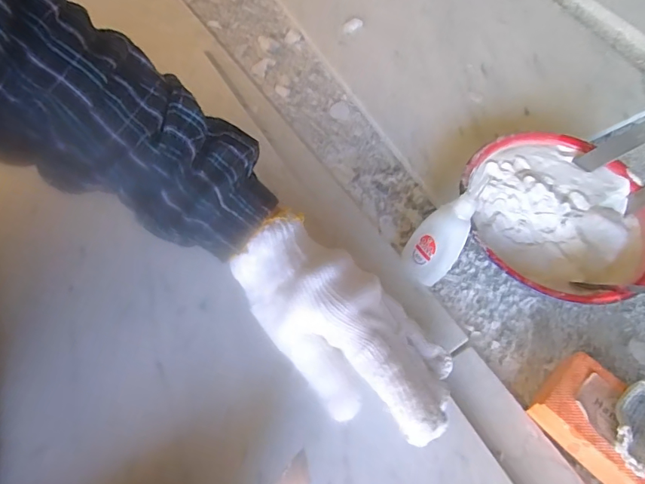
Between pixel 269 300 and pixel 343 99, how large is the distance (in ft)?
0.913

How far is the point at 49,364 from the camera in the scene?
1.098ft

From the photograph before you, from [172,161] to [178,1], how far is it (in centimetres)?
38.0

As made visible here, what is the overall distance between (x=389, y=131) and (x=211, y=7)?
283 mm

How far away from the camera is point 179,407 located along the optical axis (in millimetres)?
332

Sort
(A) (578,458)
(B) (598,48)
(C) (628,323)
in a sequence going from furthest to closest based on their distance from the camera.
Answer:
(B) (598,48) → (C) (628,323) → (A) (578,458)

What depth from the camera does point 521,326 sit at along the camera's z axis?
38.8cm

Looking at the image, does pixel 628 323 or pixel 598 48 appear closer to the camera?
pixel 628 323

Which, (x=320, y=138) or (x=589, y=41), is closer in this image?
(x=320, y=138)

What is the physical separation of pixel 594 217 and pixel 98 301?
1.344 ft

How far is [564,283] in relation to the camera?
14.80 inches

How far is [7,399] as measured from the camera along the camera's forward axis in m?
0.319

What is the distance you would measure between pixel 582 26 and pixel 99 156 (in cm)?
56.5

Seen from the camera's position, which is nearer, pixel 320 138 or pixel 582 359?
pixel 582 359

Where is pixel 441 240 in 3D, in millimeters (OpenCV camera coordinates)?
(95, -2, 374)

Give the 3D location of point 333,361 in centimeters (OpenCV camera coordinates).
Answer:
(0.7, 7.6, 30.2)

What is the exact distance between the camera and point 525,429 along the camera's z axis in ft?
1.107

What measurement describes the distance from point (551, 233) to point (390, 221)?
0.446ft

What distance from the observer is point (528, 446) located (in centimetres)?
33.2

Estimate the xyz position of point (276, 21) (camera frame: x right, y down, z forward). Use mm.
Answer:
(-55, -266, 572)

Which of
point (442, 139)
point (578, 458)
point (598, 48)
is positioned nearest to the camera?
point (578, 458)

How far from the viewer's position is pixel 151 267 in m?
0.384

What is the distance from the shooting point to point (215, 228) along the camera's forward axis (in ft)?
1.007
